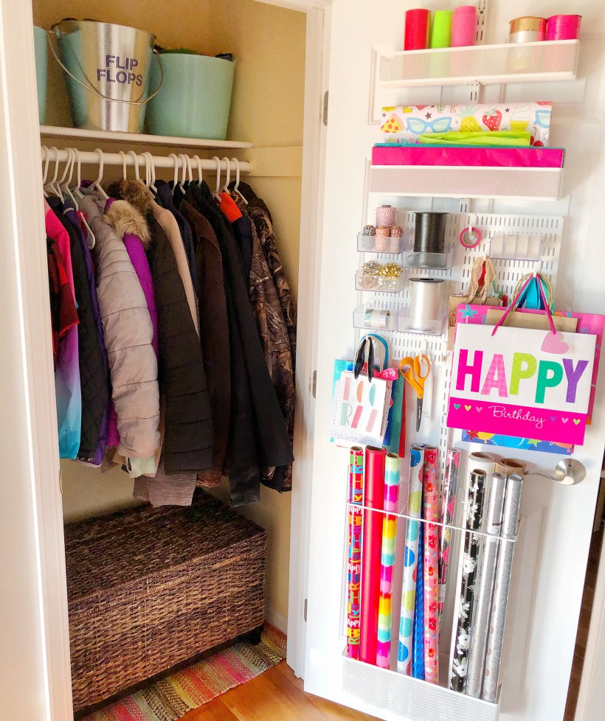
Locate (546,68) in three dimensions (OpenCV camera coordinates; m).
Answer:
(0.53, -0.63, 1.45)

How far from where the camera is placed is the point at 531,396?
5.13 ft

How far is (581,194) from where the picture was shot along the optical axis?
5.06 ft

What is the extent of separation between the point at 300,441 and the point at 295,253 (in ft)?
2.03

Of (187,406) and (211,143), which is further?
(211,143)

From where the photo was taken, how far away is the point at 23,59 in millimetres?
1363

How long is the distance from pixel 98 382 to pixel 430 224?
93 cm

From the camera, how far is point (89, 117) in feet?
6.38

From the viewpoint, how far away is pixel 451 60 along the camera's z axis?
1.55 metres

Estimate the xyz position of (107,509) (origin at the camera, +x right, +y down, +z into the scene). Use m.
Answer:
(-0.74, 0.57, 2.56)

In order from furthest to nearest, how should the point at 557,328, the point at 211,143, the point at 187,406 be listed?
the point at 211,143 > the point at 187,406 > the point at 557,328

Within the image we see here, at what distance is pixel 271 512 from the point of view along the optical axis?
2.51 metres

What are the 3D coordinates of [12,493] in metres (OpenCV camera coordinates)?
(-0.65, 0.30, 1.52)

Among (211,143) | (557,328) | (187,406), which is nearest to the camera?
(557,328)

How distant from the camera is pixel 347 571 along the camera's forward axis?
195cm

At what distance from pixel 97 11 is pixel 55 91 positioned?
308 mm

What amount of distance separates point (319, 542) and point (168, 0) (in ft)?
6.22

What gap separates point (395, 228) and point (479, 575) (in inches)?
36.1

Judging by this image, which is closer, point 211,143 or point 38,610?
point 38,610

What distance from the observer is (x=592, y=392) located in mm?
1552

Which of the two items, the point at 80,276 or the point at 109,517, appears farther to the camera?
the point at 109,517

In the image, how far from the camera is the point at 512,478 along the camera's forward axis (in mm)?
1641

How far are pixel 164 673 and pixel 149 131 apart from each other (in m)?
1.83
